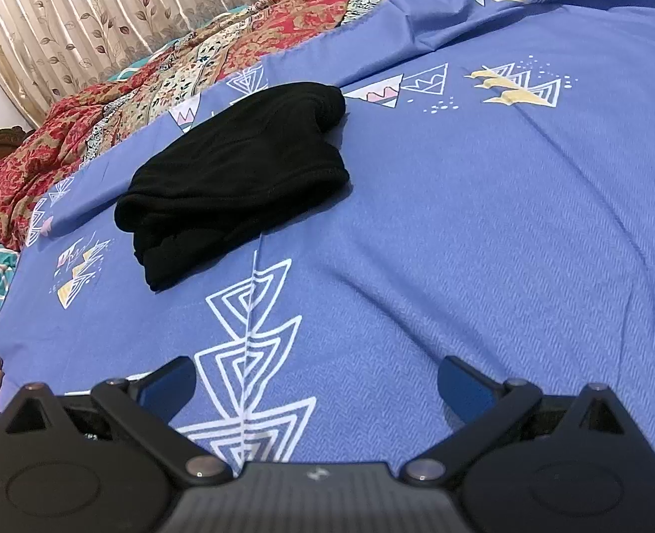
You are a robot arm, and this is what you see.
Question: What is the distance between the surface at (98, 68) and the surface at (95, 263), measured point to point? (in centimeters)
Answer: 120 cm.

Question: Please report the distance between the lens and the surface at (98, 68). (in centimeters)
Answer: 113 cm.

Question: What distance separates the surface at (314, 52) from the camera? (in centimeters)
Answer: 52 cm.

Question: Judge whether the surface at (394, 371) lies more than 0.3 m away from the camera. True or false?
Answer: False.

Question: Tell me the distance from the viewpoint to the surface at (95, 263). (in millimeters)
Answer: 449 mm.

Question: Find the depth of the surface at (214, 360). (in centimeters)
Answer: 23 cm.

